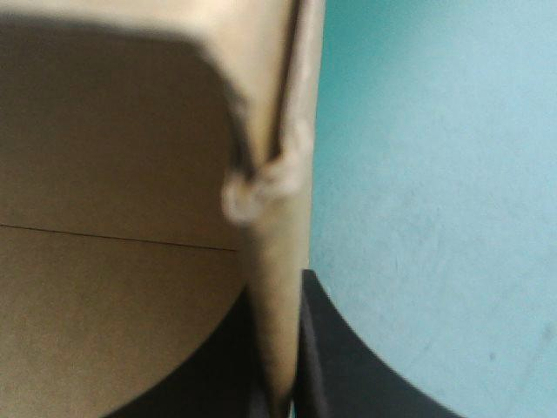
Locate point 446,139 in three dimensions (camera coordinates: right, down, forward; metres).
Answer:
(0.127, -0.037, 0.325)

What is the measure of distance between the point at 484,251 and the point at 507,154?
7.9 cm

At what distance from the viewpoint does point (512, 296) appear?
27.3 centimetres

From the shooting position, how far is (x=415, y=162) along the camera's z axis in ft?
1.044

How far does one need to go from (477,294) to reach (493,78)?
6.94 inches

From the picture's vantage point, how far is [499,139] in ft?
1.056

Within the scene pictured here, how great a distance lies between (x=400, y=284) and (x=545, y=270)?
3.62 inches

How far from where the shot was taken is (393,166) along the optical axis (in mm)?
318

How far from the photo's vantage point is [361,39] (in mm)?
370

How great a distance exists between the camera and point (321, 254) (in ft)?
0.961

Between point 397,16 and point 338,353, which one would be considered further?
point 397,16

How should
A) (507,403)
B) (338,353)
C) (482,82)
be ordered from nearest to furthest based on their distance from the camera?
(338,353), (507,403), (482,82)

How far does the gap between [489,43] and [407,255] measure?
20.2 centimetres

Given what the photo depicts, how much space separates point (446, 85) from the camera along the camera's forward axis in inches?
13.62

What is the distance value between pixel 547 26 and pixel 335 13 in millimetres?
179

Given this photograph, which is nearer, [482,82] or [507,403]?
[507,403]

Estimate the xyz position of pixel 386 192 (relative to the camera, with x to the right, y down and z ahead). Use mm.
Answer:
(79, 3, 309)

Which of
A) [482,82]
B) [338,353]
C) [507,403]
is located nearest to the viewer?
[338,353]

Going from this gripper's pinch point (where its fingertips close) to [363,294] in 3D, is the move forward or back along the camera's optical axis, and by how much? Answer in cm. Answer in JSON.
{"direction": "forward", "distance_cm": 15.7}

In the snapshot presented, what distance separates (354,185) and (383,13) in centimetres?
16.9

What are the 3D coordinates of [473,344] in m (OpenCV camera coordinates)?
(0.119, 0.094, 0.263)

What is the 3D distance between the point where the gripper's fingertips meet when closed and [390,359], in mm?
172

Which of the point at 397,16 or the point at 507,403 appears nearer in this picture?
the point at 507,403

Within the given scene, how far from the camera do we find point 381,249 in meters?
0.292

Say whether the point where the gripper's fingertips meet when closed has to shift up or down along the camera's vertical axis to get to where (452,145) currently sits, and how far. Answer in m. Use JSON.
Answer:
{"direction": "up", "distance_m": 0.064}

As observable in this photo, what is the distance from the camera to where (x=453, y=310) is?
0.893ft

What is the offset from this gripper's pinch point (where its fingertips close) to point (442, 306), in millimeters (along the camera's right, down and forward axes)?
(103, 43, 151)
